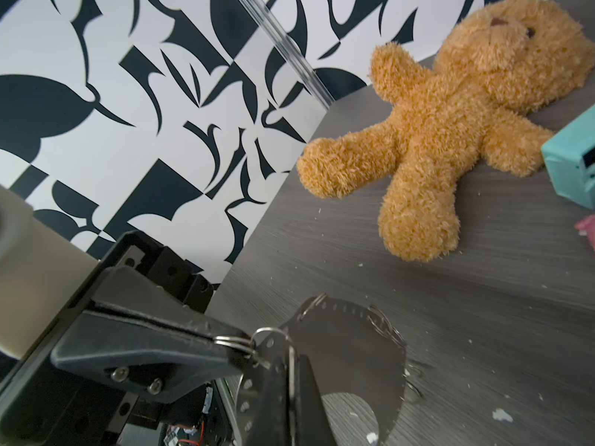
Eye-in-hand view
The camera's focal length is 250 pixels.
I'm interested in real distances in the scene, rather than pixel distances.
pixel (393, 181) → pixel (312, 54) length: 628 mm
pixel (581, 371) z-depth: 168 mm
lens-to-pixel (25, 302) distance: 112 mm
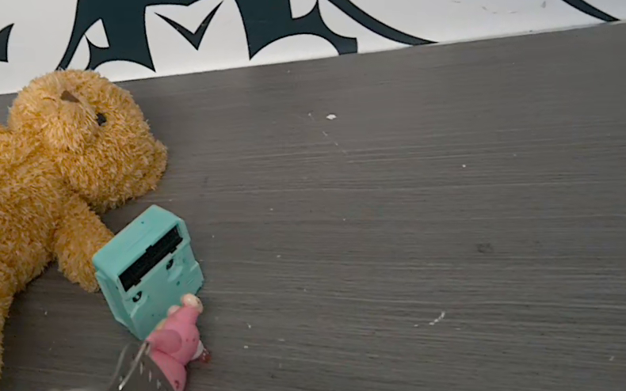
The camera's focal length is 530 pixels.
pixel (54, 164) → pixel (200, 234) length: 130 mm
pixel (204, 389) z-depth: 326 mm
lens-to-pixel (54, 164) distance: 392 mm
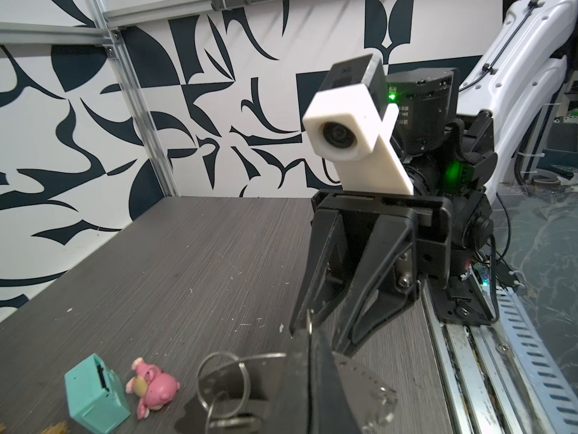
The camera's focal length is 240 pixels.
pixel (244, 361) → pixel (414, 16) length: 650 mm
pixel (244, 361) z-depth: 109 mm
lens-to-pixel (87, 25) distance: 614 mm
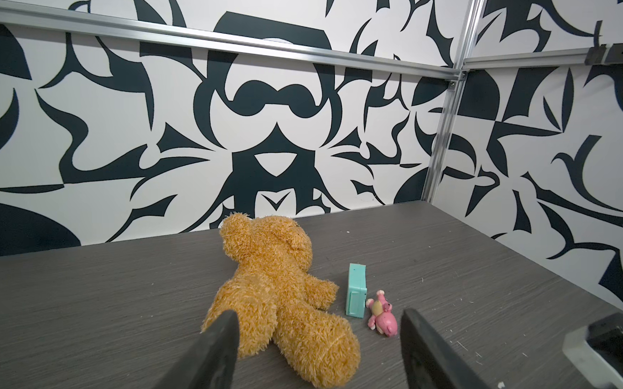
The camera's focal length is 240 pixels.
pixel (528, 336) → pixel (318, 163) length: 560 mm
pixel (318, 163) z-depth: 716 mm
lens-to-pixel (390, 224) distance: 705 mm
